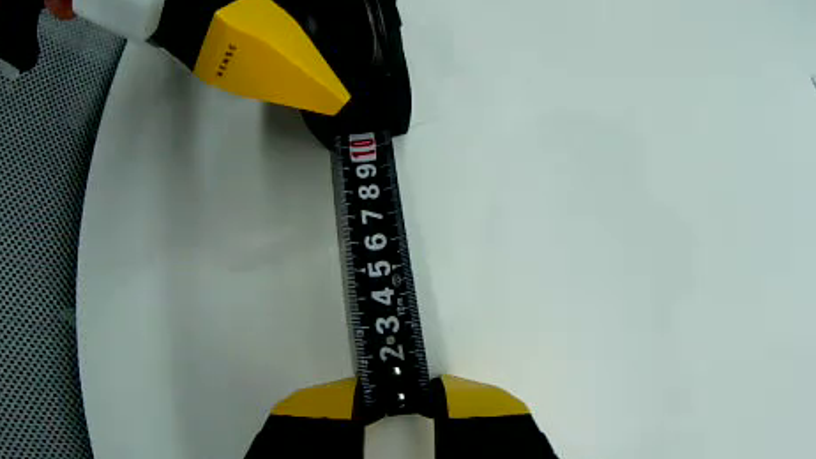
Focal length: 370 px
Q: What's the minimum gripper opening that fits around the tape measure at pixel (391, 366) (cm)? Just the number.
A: 2.2
